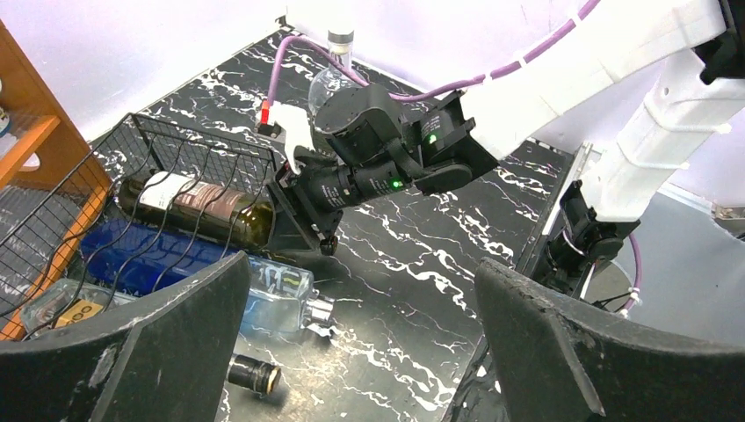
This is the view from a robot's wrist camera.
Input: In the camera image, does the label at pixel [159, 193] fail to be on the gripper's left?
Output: No
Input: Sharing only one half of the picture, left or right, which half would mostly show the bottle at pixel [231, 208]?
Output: Left
